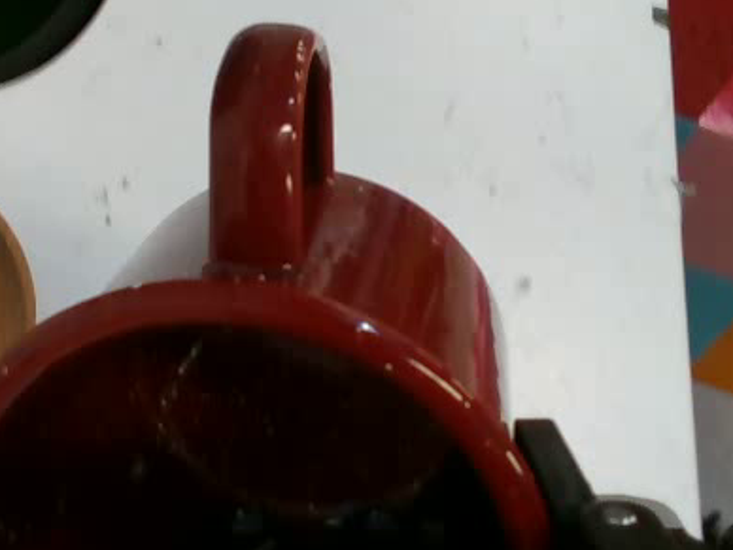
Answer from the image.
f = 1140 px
What is the distance between the camera and pixel [214, 314] in inches?
Answer:
5.2 inches
What depth would a depth sensor at the camera report for pixel [512, 223] in inches?
Answer:
18.5 inches
Is the distance from the camera to the red mug at pixel [255, 458] smaller than the distance from the camera to pixel [114, 326]? (Y/N)
Answer:
N
